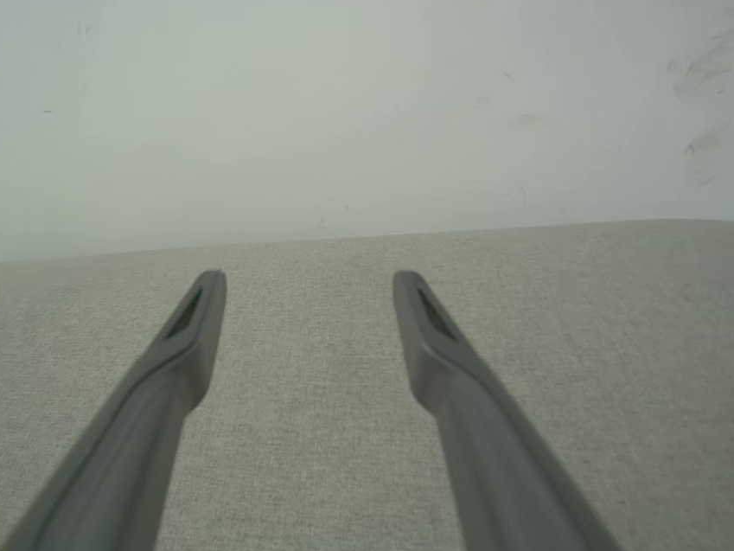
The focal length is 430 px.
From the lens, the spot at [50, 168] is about 23.2 in away.
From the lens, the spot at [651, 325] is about 11.9 in away.
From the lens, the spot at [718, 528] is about 7.8 in away.
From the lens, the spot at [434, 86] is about 20.7 in away.
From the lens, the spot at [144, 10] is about 18.9 in away.
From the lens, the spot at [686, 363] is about 10.8 in away.
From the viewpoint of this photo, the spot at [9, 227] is 25.5 in away.
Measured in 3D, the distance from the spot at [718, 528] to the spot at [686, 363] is 4.0 in.
